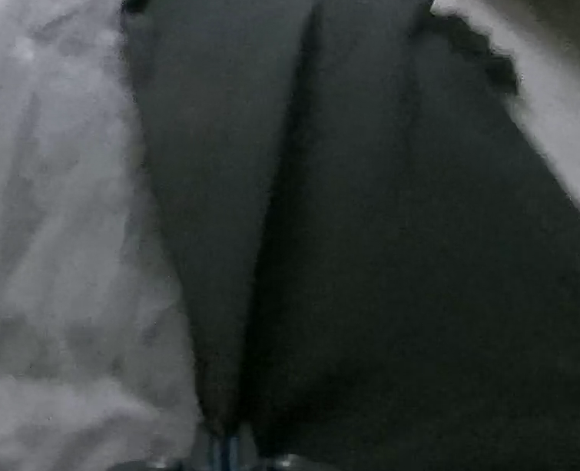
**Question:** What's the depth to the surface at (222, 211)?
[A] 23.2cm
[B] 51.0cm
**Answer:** A

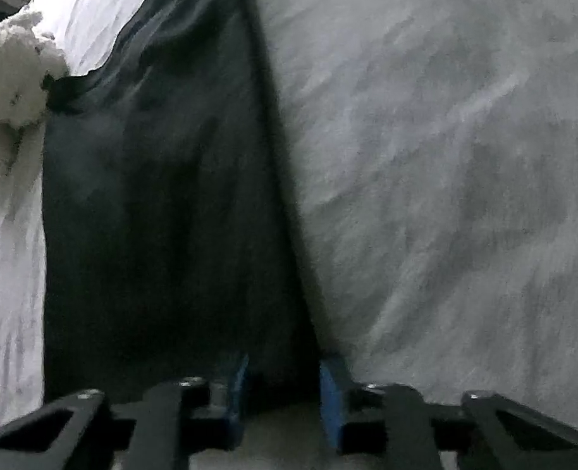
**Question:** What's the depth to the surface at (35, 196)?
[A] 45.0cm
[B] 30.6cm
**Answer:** A

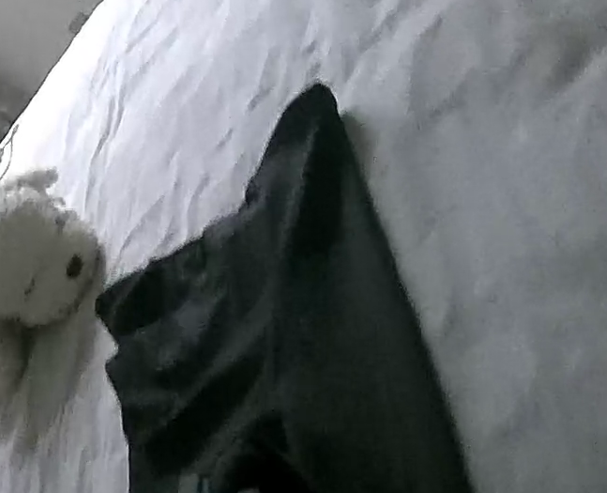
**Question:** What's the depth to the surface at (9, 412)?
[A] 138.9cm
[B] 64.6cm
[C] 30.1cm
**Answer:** B

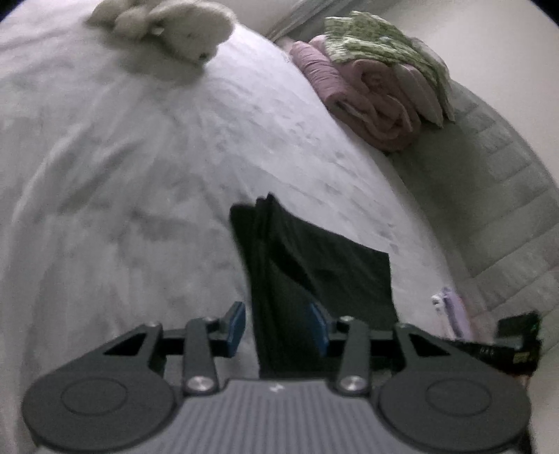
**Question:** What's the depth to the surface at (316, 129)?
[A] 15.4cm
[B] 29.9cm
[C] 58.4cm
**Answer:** C

